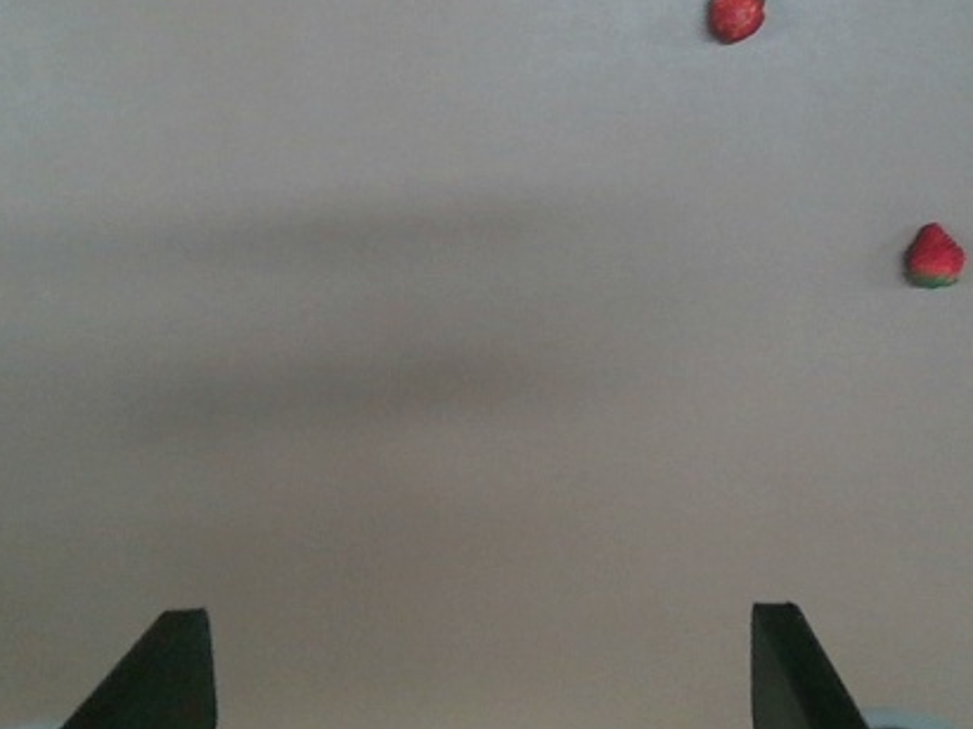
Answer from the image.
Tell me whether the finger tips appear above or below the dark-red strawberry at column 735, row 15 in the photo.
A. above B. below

B

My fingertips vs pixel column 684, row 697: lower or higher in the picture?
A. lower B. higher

B

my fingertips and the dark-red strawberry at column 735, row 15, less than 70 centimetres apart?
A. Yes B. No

A

